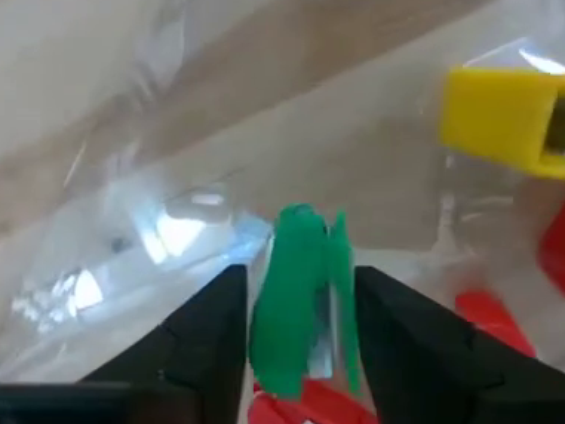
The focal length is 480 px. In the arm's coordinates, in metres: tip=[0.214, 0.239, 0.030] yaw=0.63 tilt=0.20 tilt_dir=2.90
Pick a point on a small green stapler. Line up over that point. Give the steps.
Small green stapler: pixel (298, 298)
Where the gripper would land: (301, 297)
Gap right in the picture ≈ -0.001 m
Gap up in the picture ≈ 0.004 m
Picture right, in the arm's axes = (cos(yaw), sin(yaw)) = (cos(0.63), sin(0.63)) = (0.808, 0.589)
Picture up, in the arm's axes = (-sin(yaw), cos(yaw)) = (-0.589, 0.808)
Move = gap right * picture right + gap up * picture up = -0.001 * (0.808, 0.589) + 0.004 * (-0.589, 0.808) = (-0.003, 0.003) m
Target = tip + move = (0.214, 0.239) + (-0.003, 0.003) = (0.211, 0.242) m
Distance to move = sqrt((-0.003)^2 + 0.003^2) = 0.004 m
Lined up before the move (within 0.02 m)? 0.004 < 0.02, so yes
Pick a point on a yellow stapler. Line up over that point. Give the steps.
Yellow stapler: pixel (536, 122)
Where the gripper would land: (301, 297)
Gap right in the picture ≈ 0.041 m
Gap up in the picture ≈ 0.039 m
Picture right, in the arm's axes = (cos(yaw), sin(yaw)) = (cos(0.63), sin(0.63)) = (0.808, 0.589)
Picture up, in the arm's axes = (-sin(yaw), cos(yaw)) = (-0.589, 0.808)
Move = gap right * picture right + gap up * picture up = 0.041 * (0.808, 0.589) + 0.039 * (-0.589, 0.808) = (0.010, 0.056) m
Target = tip + move = (0.214, 0.239) + (0.010, 0.056) = (0.224, 0.295) m
Distance to move = sqrt(0.010^2 + 0.056^2) = 0.057 m
Lined up before the move (within 0.02 m)? 0.057 >= 0.02, so no
